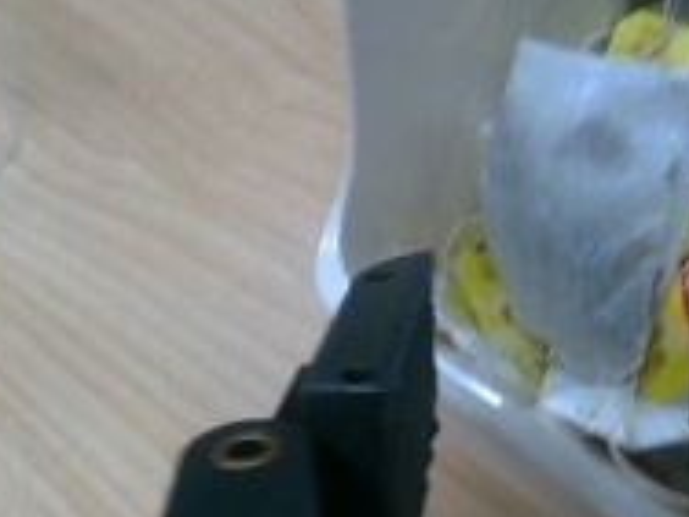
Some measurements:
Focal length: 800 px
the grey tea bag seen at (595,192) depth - 0.12 m.
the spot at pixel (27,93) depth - 0.29 m.
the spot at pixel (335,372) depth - 0.08 m.
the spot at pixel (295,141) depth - 0.26 m.
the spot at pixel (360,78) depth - 0.13 m.
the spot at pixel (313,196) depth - 0.24 m.
